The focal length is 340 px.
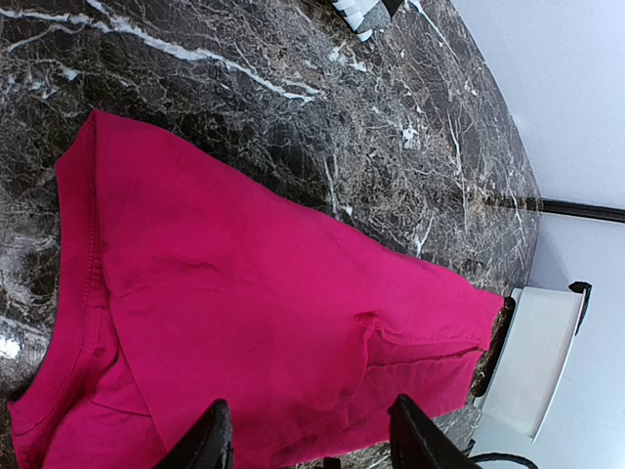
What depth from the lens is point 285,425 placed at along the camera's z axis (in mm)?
242

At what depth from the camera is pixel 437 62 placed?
13.19 inches

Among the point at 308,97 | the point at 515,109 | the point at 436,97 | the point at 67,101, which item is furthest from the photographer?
the point at 515,109

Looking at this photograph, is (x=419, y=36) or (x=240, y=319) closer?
(x=240, y=319)

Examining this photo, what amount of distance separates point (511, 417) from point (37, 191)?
0.801 m

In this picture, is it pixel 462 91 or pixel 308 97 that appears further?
pixel 462 91

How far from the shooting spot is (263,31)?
0.198 m

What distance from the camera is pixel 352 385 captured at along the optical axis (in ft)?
0.915

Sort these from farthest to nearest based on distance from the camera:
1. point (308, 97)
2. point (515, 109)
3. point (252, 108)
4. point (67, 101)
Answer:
point (515, 109)
point (308, 97)
point (252, 108)
point (67, 101)

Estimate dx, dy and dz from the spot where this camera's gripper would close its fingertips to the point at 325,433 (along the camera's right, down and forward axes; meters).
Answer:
(0.018, 0.131, 0.184)

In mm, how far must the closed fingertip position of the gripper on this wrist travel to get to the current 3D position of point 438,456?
44

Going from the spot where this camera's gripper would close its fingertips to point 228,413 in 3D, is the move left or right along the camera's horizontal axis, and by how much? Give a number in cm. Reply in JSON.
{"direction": "left", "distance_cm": 2.6}

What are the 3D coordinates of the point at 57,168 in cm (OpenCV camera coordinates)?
(-12.3, -3.3, 13.3)

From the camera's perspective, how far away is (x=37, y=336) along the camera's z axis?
137 millimetres

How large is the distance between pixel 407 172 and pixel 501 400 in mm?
575

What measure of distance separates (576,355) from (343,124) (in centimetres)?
90.5

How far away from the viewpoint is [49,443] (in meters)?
0.128

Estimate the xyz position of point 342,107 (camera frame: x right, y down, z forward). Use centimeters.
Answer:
(3.0, -10.1, 25.2)

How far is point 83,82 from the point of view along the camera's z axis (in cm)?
13.7

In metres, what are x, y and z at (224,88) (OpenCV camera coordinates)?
(-0.049, -0.091, 0.189)

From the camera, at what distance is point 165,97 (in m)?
0.168

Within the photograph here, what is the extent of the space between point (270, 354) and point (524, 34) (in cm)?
54.9

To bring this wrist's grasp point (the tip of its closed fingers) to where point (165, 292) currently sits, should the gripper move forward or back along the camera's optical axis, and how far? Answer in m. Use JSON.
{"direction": "forward", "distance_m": 0.079}

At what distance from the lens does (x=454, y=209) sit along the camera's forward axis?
394mm

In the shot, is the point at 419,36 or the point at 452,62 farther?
the point at 452,62

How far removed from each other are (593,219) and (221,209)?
1.046 meters

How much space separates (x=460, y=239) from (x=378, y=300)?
0.700 feet
